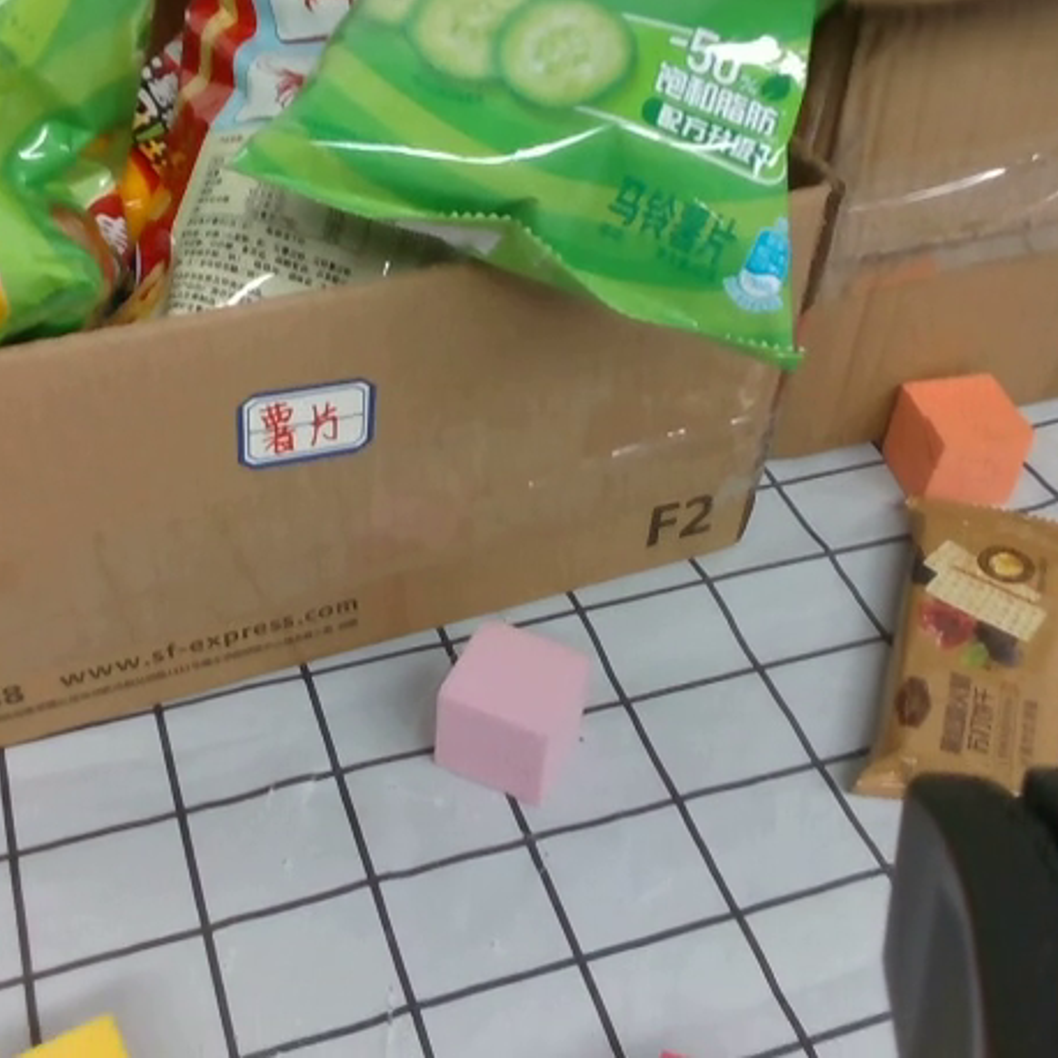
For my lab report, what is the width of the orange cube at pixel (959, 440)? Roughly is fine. approximately 0.05 meters
